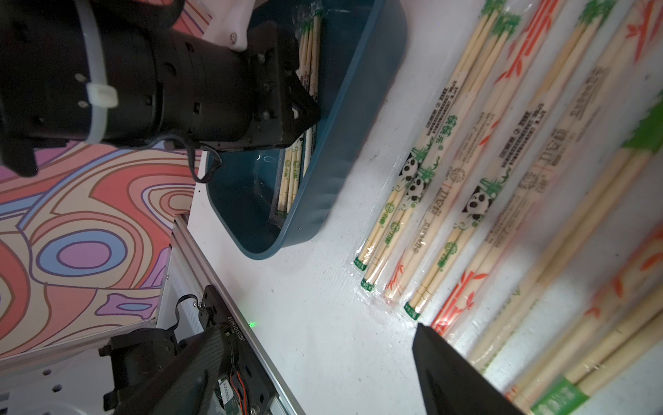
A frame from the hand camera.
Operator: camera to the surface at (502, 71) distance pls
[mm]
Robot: 149 mm.
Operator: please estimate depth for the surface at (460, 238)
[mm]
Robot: 159 mm.
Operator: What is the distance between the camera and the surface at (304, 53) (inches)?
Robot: 10.0 in.
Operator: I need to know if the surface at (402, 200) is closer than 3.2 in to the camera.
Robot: No.
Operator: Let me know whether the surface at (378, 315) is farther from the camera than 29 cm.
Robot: No.
